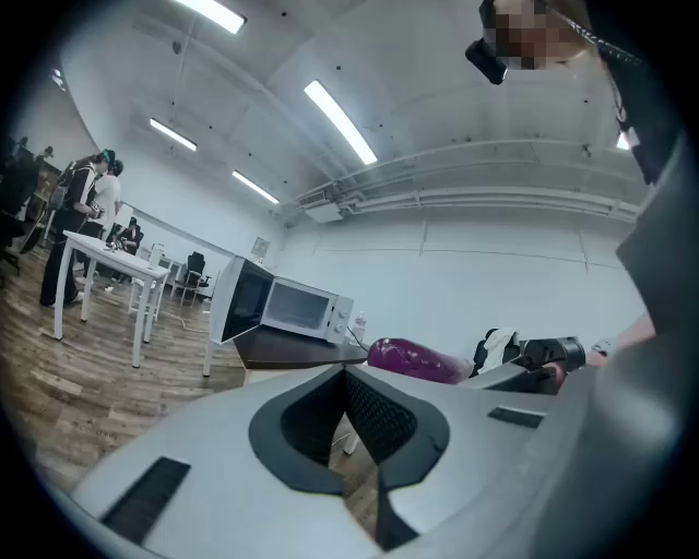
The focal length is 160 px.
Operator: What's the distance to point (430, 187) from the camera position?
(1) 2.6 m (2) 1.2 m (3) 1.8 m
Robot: (1)
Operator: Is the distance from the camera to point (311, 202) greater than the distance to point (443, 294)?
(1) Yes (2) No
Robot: (1)
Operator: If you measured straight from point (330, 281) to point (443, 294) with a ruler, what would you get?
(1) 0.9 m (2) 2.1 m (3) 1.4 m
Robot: (2)
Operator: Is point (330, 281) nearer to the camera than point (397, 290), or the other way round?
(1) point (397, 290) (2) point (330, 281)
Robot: (1)
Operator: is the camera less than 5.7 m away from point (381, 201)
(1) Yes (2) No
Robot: (1)
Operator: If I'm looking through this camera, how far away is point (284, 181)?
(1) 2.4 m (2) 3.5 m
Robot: (2)
